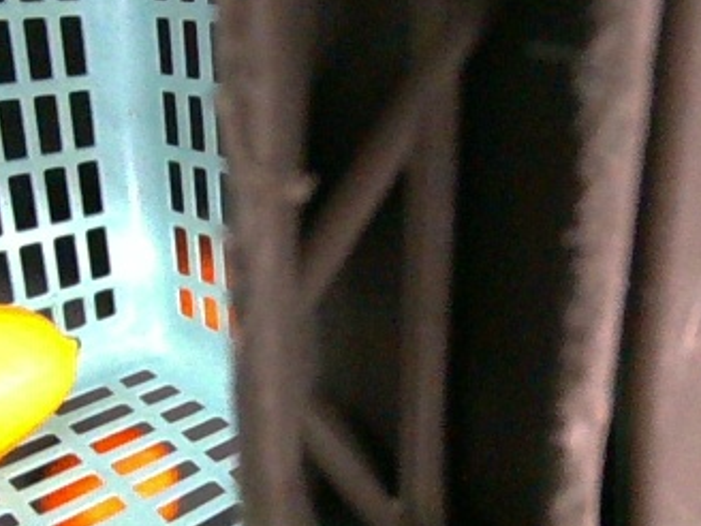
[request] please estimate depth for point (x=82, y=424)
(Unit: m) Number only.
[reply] 0.330
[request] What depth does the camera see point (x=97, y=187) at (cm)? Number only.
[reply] 33.9
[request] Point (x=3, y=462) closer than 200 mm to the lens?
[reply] No
